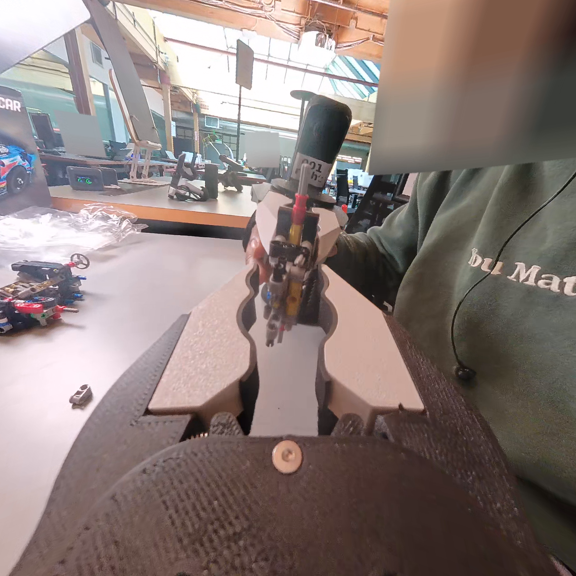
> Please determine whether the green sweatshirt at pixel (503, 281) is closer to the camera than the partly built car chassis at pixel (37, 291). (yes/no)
yes
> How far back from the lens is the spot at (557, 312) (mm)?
Depth: 157 mm.
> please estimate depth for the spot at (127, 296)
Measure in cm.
Depth: 36 cm.
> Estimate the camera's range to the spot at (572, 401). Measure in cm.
Its depth is about 14 cm.
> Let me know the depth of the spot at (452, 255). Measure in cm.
About 25 cm from the camera.
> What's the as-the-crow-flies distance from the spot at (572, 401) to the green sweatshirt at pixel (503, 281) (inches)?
They're about 3 in apart.
